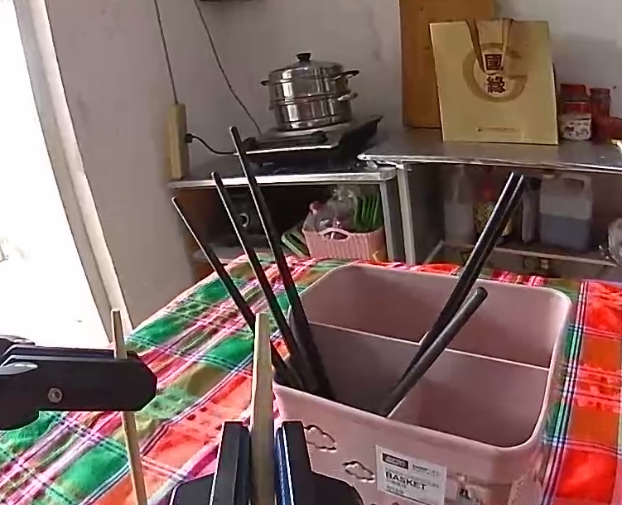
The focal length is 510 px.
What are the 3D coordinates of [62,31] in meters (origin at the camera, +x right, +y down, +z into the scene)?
(-0.664, -0.638, 1.203)

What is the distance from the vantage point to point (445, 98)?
1271 mm

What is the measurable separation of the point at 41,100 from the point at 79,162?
219 mm

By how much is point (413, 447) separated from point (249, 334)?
343 mm

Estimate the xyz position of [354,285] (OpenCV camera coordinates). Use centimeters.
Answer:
(2.8, 2.1, 32.6)

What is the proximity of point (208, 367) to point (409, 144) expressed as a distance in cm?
101.5

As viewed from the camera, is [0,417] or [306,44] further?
[306,44]

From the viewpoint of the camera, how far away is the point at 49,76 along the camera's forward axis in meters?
1.242

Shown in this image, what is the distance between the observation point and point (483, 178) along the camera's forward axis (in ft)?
4.691

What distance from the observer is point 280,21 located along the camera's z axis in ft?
5.541

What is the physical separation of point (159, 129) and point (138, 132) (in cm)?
7.8

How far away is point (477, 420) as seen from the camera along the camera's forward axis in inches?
9.83

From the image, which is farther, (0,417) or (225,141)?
(225,141)

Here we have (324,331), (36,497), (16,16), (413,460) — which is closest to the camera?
(413,460)

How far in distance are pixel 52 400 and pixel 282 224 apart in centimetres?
144.8

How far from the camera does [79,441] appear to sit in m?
0.397

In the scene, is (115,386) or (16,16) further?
(16,16)

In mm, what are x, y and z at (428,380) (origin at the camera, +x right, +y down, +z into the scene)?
(64, 67, 262)

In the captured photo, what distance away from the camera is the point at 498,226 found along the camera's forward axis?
7.85 inches

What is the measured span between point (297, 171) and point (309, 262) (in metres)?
0.688

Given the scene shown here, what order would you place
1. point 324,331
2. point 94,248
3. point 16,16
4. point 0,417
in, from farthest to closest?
point 94,248 → point 16,16 → point 324,331 → point 0,417

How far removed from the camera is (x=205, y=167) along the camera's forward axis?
1.608 m

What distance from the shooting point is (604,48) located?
1.232 m
